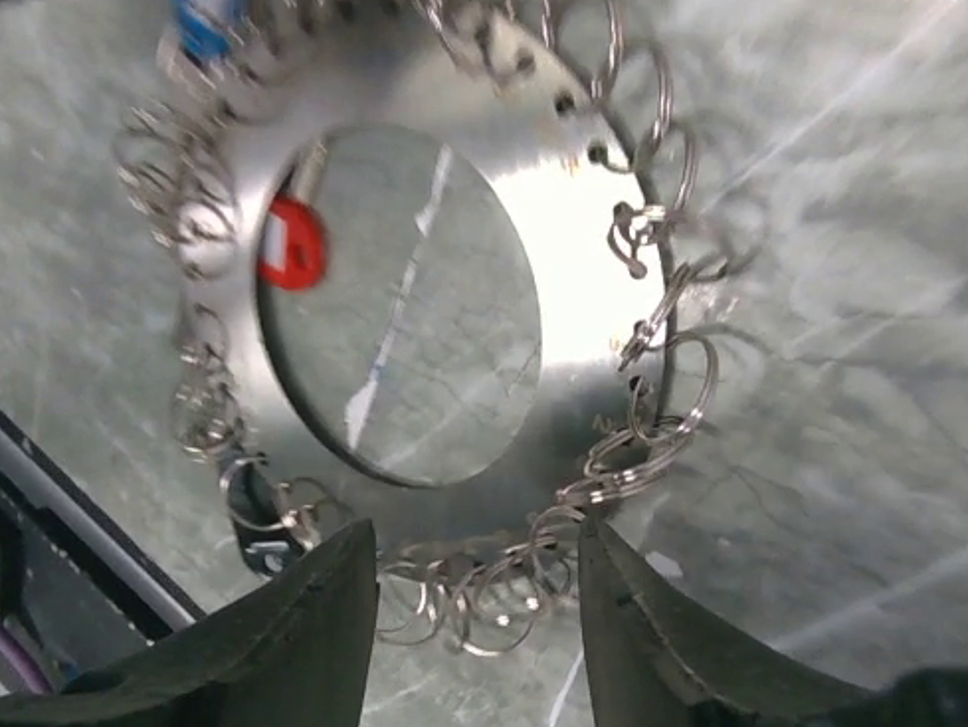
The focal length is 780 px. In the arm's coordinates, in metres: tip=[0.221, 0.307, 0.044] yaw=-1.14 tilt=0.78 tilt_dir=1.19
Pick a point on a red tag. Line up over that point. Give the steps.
Red tag: at (295, 258)
Going straight down, the gripper lands at: (564, 482)
Gap right in the picture ≈ -0.076 m
Gap up in the picture ≈ 0.046 m
Picture right, in the arm's axes = (cos(yaw), sin(yaw)) = (cos(-1.14), sin(-1.14)) = (0.418, -0.909)
Picture up, in the arm's axes = (-sin(yaw), cos(yaw)) = (0.909, 0.418)
Move = gap right * picture right + gap up * picture up = -0.076 * (0.418, -0.909) + 0.046 * (0.909, 0.418) = (0.010, 0.088) m
Goal = tip + move = (0.221, 0.307) + (0.010, 0.088) = (0.231, 0.395) m
Distance to move = sqrt(0.010^2 + 0.088^2) = 0.089 m
Lined up already (within 0.02 m)? 0.089 >= 0.02, so no
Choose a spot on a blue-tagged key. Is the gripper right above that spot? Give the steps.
Blue-tagged key: at (206, 28)
Going straight down, the gripper lands at: (564, 482)
Gap right in the picture ≈ -0.098 m
Gap up in the picture ≈ 0.100 m
Picture right, in the arm's axes = (cos(yaw), sin(yaw)) = (cos(-1.14), sin(-1.14)) = (0.418, -0.909)
Picture up, in the arm's axes = (-sin(yaw), cos(yaw)) = (0.909, 0.418)
Move = gap right * picture right + gap up * picture up = -0.098 * (0.418, -0.909) + 0.100 * (0.909, 0.418) = (0.050, 0.131) m
Goal = tip + move = (0.221, 0.307) + (0.050, 0.131) = (0.271, 0.438) m
Distance to move = sqrt(0.050^2 + 0.131^2) = 0.140 m
Lined up (within 0.02 m)? 0.140 >= 0.02, so no
